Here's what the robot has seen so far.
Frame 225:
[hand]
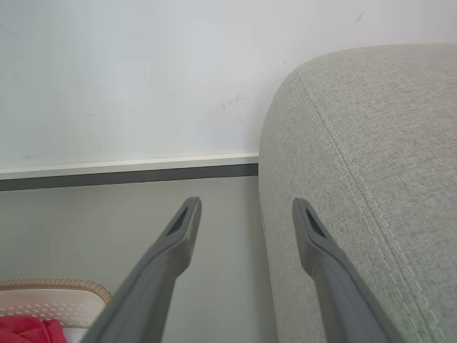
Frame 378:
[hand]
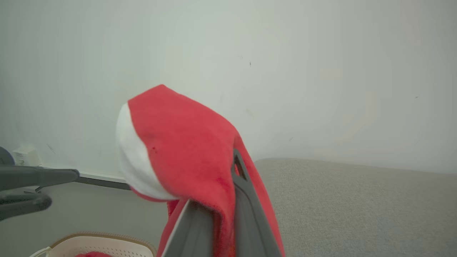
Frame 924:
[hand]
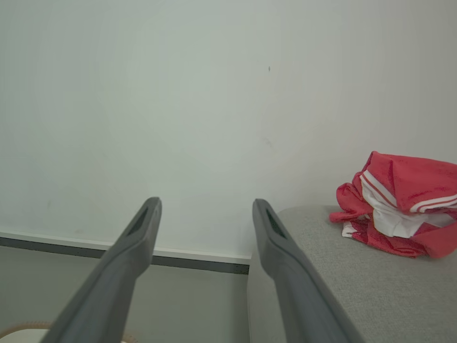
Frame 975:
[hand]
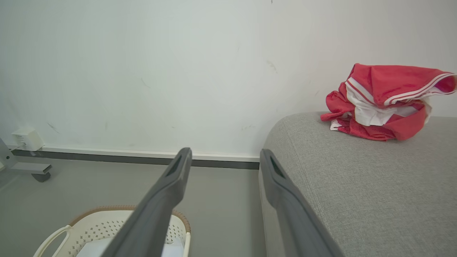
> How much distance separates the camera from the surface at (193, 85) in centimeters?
Estimated at 58.4 centimetres.
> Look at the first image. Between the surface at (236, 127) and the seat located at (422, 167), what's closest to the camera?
The seat located at (422, 167) is closest.
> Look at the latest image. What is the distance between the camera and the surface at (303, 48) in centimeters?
It's about 50.2 centimetres away.
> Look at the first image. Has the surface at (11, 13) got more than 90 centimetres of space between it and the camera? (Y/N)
N
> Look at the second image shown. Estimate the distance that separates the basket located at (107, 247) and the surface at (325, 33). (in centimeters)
About 86.8 centimetres.
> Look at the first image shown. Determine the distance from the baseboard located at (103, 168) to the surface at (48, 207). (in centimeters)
It's about 15.8 centimetres.
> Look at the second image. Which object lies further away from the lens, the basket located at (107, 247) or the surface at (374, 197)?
The basket located at (107, 247) lies farther out.
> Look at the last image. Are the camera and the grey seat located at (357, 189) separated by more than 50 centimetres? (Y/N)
N
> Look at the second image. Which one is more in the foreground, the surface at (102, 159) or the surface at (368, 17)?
It's the surface at (368, 17).
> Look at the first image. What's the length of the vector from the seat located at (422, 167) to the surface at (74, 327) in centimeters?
It comes to 46.3 centimetres.
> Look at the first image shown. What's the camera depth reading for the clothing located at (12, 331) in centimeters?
I'd say 29.9 centimetres.
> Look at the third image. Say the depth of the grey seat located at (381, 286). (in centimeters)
I'd estimate 28.2 centimetres.
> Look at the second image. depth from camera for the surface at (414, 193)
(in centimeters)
Close to 35.6 centimetres.
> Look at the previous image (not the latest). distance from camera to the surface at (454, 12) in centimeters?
Estimated at 47.8 centimetres.
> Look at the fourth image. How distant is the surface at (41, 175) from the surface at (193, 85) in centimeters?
73.3 centimetres or so.
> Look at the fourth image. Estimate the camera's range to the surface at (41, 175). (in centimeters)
That's 66.6 centimetres.
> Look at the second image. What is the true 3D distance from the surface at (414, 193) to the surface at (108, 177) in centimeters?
That's roughly 107.5 centimetres.
